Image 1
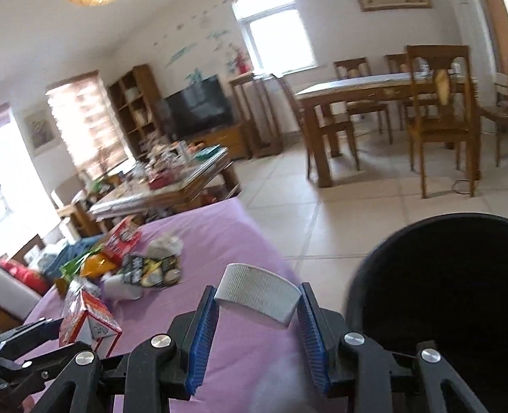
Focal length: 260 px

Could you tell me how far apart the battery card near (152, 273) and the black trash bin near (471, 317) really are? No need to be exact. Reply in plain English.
Taking depth into account, the battery card near (152, 273) and the black trash bin near (471, 317) are 0.5 m apart.
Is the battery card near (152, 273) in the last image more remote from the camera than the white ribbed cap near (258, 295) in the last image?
yes
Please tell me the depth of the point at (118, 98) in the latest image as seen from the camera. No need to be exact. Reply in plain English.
Along the camera's viewing axis, the point at (118, 98) in the latest image is 3.7 m out.
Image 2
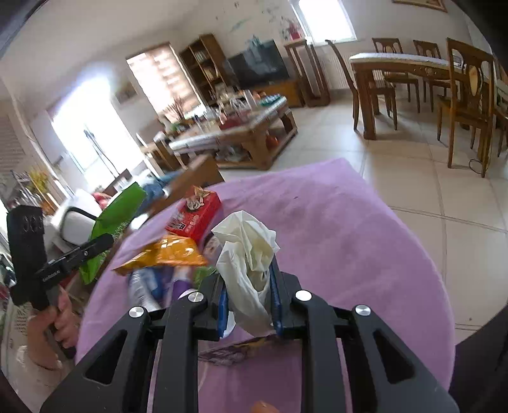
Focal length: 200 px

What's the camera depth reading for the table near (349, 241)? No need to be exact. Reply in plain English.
From the lens, the table near (349, 241) is about 0.2 m away.
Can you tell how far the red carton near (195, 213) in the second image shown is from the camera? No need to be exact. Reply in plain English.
The range from the camera to the red carton near (195, 213) in the second image shown is 0.3 m.
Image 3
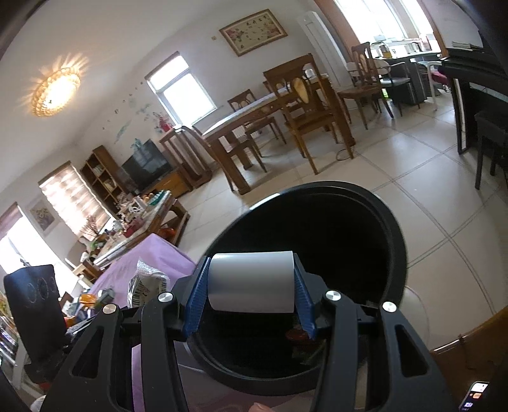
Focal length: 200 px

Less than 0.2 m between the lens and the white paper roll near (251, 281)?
yes
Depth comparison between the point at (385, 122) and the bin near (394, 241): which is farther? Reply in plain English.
Between the point at (385, 122) and the bin near (394, 241), the object deeper in the scene is the point at (385, 122).
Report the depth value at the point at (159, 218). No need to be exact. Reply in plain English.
The point at (159, 218) sits 1.9 m from the camera.
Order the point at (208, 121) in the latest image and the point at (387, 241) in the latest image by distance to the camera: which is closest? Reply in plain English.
Between the point at (208, 121) in the latest image and the point at (387, 241) in the latest image, the one more in the foreground is the point at (387, 241) in the latest image.
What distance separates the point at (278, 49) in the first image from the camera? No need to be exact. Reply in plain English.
The point at (278, 49) in the first image is at a depth of 3.0 m.
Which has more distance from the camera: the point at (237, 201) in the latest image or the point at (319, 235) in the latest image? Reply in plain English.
Checking the point at (319, 235) in the latest image against the point at (237, 201) in the latest image, the farther from the camera turns out to be the point at (237, 201) in the latest image.
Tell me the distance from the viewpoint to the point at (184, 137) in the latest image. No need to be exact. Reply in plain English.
The scene depth at the point at (184, 137) in the latest image is 3.0 m.
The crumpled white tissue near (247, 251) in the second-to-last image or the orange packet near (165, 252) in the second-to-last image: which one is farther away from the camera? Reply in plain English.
Ranking the crumpled white tissue near (247, 251) in the second-to-last image and the orange packet near (165, 252) in the second-to-last image by depth, the farther comes out as the orange packet.
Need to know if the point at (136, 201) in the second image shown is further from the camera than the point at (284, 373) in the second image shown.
yes
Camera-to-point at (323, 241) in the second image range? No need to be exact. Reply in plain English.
Relative to the camera, the point at (323, 241) in the second image sits at a depth of 0.2 m.
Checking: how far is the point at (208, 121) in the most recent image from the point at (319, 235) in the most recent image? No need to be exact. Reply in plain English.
The point at (208, 121) in the most recent image and the point at (319, 235) in the most recent image sit about 3.3 m from each other.
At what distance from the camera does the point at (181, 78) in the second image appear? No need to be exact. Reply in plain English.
The distance between the lens and the point at (181, 78) in the second image is 3.2 m.
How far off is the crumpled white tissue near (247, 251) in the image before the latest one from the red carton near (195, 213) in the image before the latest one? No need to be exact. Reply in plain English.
The segment joining the red carton near (195, 213) in the image before the latest one and the crumpled white tissue near (247, 251) in the image before the latest one has a length of 0.2 m.
